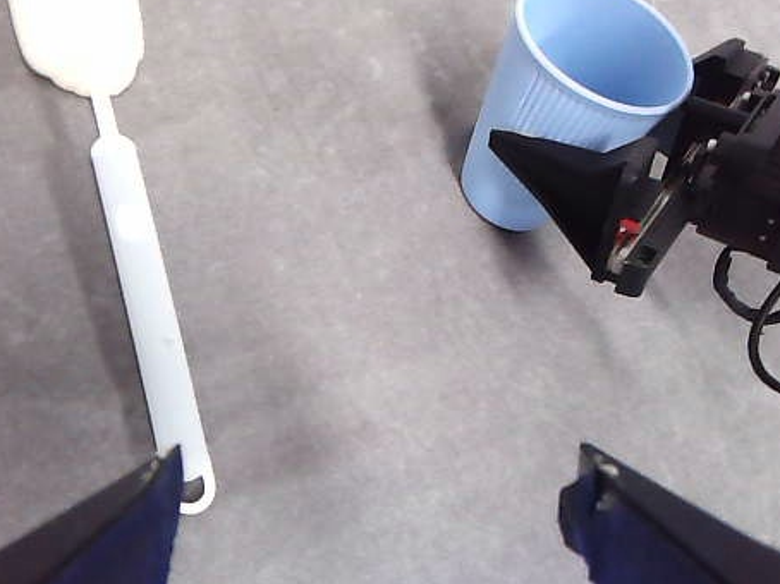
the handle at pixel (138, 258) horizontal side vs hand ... left
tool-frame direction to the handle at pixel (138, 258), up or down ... down
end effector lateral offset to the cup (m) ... right by 0.104
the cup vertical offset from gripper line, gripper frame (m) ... up by 0.051
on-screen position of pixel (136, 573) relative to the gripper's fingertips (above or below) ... below
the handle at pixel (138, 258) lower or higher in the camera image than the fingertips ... higher
